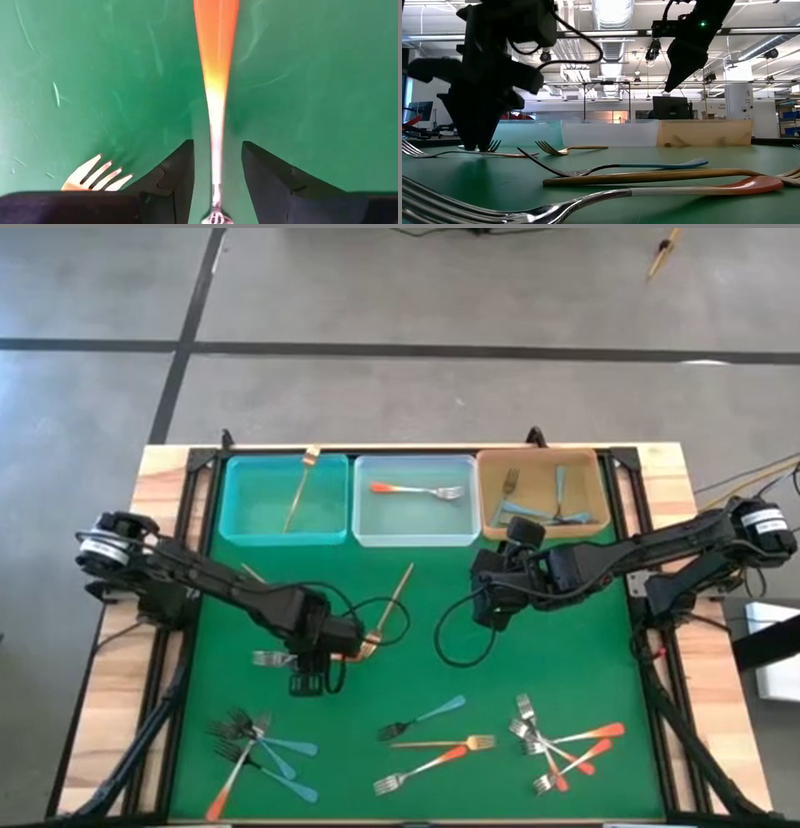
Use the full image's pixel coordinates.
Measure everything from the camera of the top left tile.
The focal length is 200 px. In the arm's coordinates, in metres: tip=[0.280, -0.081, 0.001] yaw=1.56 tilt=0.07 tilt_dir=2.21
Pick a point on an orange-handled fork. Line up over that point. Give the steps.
Orange-handled fork: at (214, 106)
Where the gripper would land: (217, 143)
Offset right in the picture ~ -0.002 m
Offset up in the picture ~ 0.023 m
Picture right, in the arm's axes = (cos(yaw), sin(yaw)) = (cos(1.56), sin(1.56)) = (0.011, 1.000)
Picture up, in the arm's axes = (-sin(yaw), cos(yaw)) = (-1.000, 0.011)
Move = offset right * picture right + offset up * picture up = -0.002 * (0.011, 1.000) + 0.023 * (-1.000, 0.011) = (-0.023, -0.002) m
Target = tip + move = (0.280, -0.081) + (-0.023, -0.002) = (0.257, -0.083) m
Distance to move = sqrt((-0.023)**2 + (-0.002)**2) = 0.023 m
Lined up already (within 0.02 m)? 0.023 >= 0.02, so no
